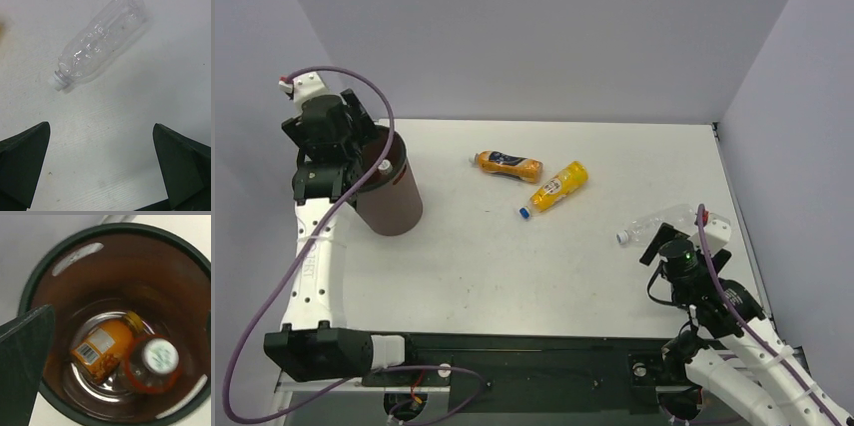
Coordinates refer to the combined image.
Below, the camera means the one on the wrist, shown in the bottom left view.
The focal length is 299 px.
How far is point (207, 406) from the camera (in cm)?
47.6
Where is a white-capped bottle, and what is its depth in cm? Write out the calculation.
Location: (154, 358)
Edge pixels: (149, 335), (149, 393)
Size in pixels = 393 - 335 = 58 px
True size ≈ 5.5 cm
Depth = focal length × true size / size in pixels = 299 × 5.5 / 58 = 28.4 cm
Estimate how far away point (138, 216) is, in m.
0.600
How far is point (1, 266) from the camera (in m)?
0.381
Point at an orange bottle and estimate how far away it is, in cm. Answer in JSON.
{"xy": [98, 349], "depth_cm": 41.7}
